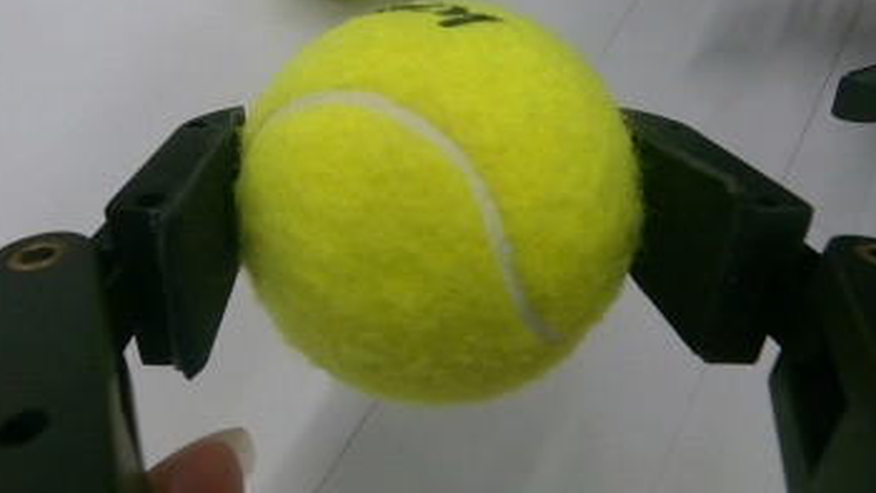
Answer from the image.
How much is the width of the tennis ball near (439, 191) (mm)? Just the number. 68
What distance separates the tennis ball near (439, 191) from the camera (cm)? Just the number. 7.7
